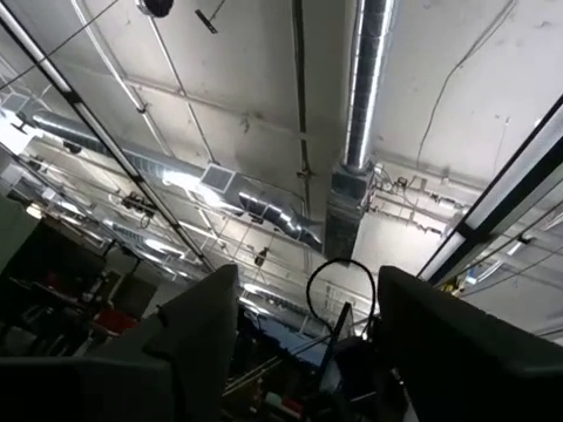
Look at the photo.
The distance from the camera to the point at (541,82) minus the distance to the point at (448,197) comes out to -1.02m.
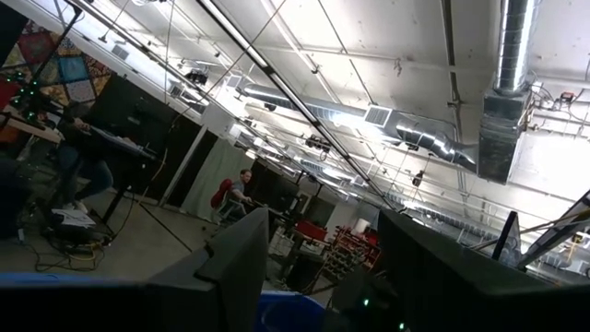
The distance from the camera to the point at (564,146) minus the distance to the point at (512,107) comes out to 0.55m.
